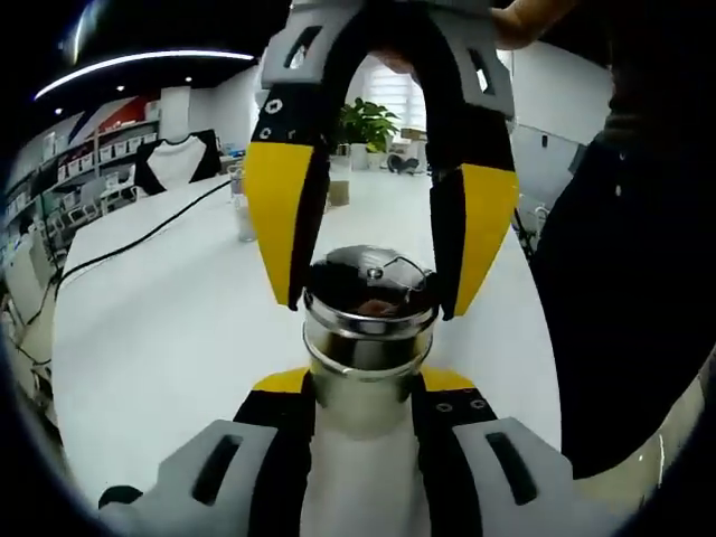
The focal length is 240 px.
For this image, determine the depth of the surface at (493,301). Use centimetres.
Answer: 21.2 centimetres
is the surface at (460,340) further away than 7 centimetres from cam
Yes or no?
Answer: yes
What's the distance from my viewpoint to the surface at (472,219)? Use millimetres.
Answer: 57 millimetres
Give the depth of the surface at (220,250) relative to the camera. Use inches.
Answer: 10.4 inches
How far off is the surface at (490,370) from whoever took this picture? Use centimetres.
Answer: 13.8 centimetres
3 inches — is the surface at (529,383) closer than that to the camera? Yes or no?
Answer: no
